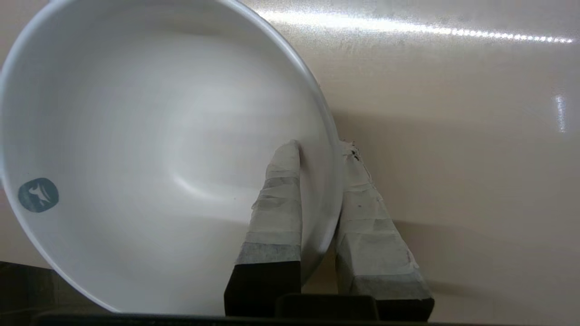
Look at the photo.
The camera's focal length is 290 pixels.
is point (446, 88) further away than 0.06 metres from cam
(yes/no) yes
